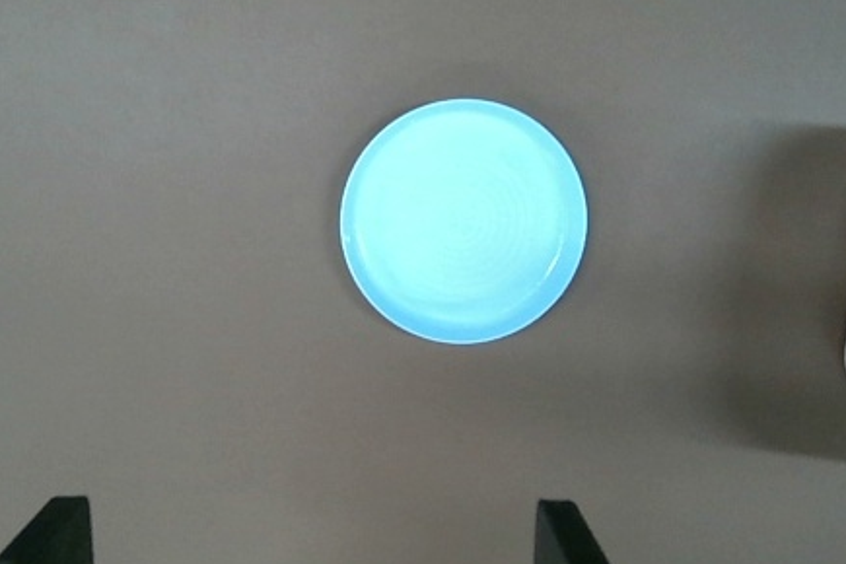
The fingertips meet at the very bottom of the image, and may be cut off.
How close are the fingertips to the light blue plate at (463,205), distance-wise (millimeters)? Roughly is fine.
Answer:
approx. 439 mm
